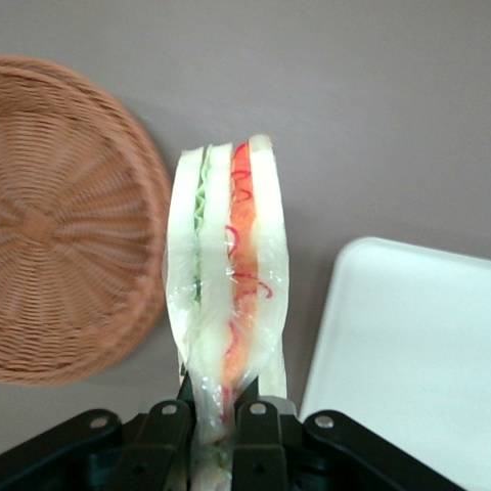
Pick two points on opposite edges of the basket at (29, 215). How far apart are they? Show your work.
Physical span: about 28.3 cm
Opposite edges: (48, 62), (48, 385)
Span in pixels = 385 - 62 = 323 px
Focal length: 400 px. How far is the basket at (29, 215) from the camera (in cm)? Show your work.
Distance = focal length * physical span / span in pixels = 400 * 28.3 / 323 = 35.0 cm
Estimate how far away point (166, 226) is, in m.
0.340
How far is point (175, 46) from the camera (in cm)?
36.8
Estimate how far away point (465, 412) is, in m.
0.415
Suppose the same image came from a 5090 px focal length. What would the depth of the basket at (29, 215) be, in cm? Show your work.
Distance = focal length * physical span / span in pixels = 5090 * 28.3 / 323 = 446.0 cm
